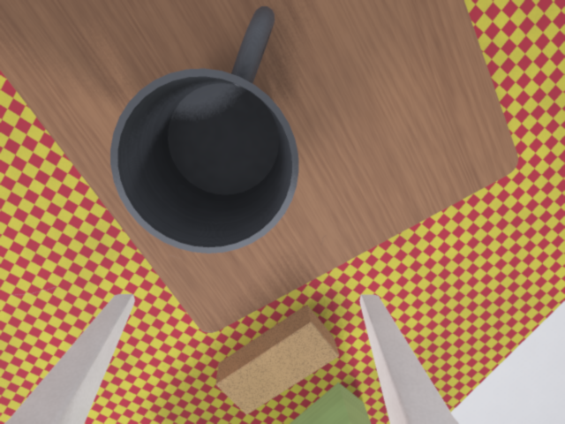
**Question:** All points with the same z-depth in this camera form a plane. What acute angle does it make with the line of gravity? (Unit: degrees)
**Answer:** 72°

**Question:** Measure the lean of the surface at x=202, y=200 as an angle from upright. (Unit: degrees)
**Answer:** 0°

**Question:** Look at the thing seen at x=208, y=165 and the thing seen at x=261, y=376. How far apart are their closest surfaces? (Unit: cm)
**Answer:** 10.5 centimeters

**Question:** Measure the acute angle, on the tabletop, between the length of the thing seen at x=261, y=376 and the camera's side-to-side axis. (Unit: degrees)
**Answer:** 36°

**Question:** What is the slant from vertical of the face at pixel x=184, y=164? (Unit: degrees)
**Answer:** 90°

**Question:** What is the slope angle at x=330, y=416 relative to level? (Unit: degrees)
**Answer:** 90°

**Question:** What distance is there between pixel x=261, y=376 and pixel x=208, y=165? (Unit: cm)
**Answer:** 16.9 centimeters

